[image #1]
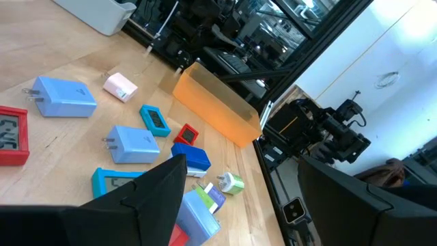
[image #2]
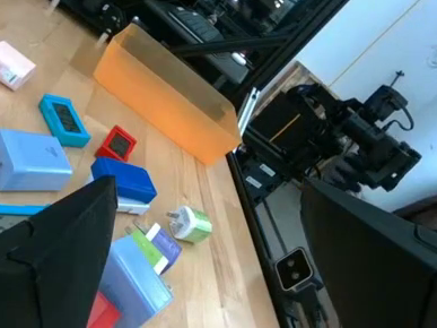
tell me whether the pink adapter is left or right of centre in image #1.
Left
